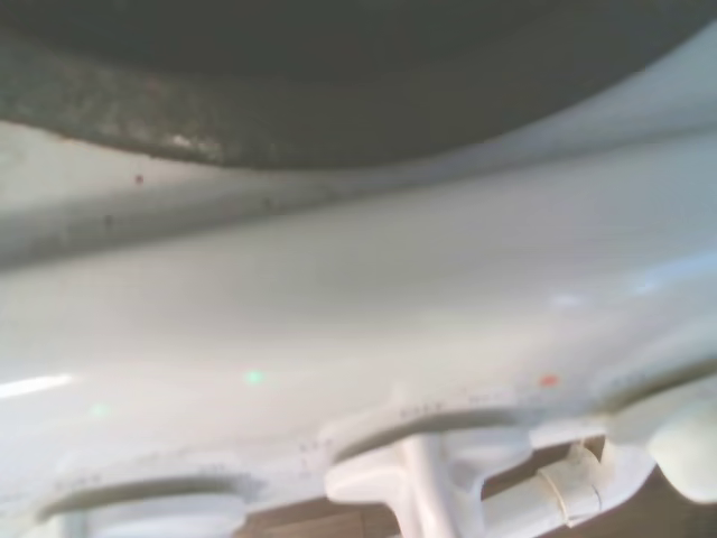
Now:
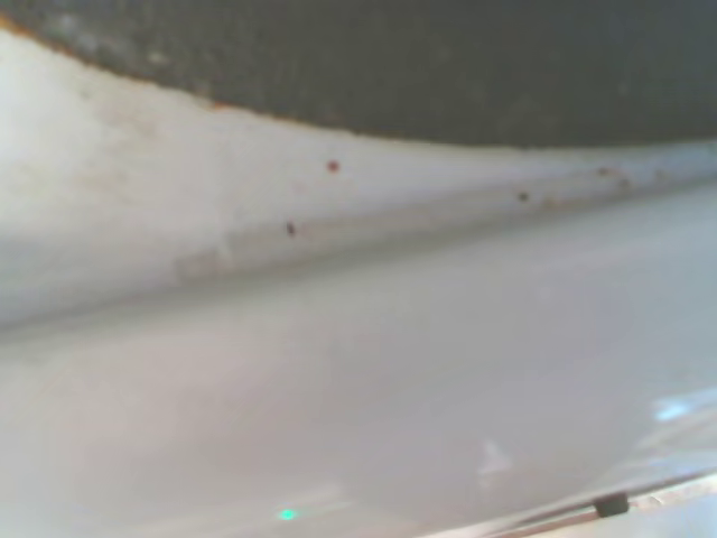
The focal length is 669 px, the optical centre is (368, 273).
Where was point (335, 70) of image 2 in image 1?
[134, 119]
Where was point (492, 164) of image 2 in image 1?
[246, 181]
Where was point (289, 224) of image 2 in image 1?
[108, 218]
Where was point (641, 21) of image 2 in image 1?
[337, 89]
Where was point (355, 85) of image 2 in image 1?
[148, 129]
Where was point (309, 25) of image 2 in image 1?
[116, 90]
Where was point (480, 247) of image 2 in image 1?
[217, 234]
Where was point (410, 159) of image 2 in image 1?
[191, 177]
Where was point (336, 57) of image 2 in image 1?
[134, 111]
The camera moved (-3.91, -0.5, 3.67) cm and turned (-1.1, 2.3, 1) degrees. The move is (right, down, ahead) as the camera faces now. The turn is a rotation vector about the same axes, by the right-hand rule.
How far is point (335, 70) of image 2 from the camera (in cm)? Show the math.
Match in image 1: (134, 119)
Lens distortion: small
Without the rotation = (134, 119) rotated by (1.1, -2.3, -1) degrees = (99, 107)
Parallax in x = 99 − 335 = -236 px
Pixels from centre = 99 − 368 = -269 px
Depth = (focal length × move right − pixels from centre × move ahead) / parallax = (669 × (-3.91) − (-269) × 3.67) / (-236) = (-2615.79 − (-987.23)) / (-236) = -1628.56 / (-236) = 6.9 cm
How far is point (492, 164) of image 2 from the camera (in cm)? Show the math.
Match in image 1: (246, 181)
Lens distortion: small
Without the rotation = (246, 181) rotated by (1.1, -2.3, -1) degrees = (216, 169)
Parallax in x = 216 − 492 = -276 px
Pixels from centre = 216 − 368 = -152 px
Depth = (focal length × move right − pixels from centre × move ahead) / parallax = (669 × (-3.91) − (-152) × 3.67) / (-276) = (-2615.79 − (-557.84)) / (-276) = -2057.95 / (-276) = 7.5 cm
